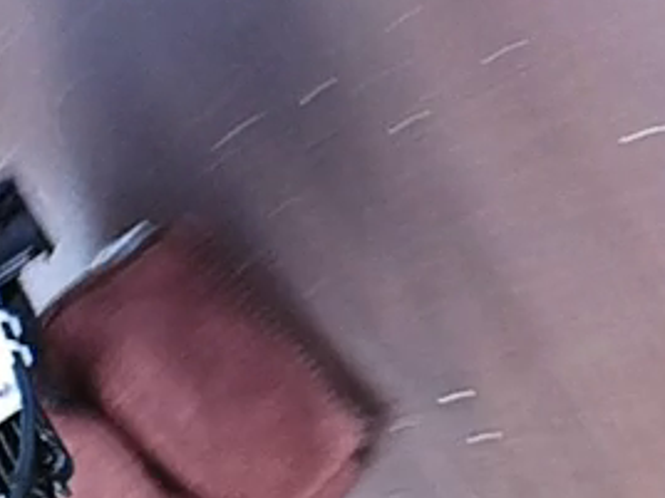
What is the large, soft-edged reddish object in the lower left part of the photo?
It appears to be a piece of folded or cushioned fabric, although the blur makes its exact identity uncertain.
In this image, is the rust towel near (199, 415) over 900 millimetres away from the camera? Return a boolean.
False
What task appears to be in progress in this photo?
The task cannot be determined with certainty, as the image is blurred by motion and shows no clear action.
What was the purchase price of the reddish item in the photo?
The photo cannot show that.
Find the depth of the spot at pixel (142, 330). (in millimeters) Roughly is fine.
Approx. 377 millimetres.
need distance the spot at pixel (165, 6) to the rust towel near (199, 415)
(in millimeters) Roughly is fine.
Approx. 213 millimetres.
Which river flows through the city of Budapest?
The Danube.
